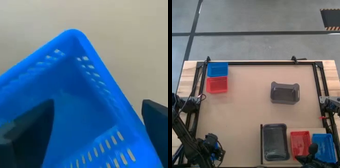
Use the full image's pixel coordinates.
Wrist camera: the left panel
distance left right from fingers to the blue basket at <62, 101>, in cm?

left 3.0 cm

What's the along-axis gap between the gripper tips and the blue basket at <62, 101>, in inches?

1.7 in

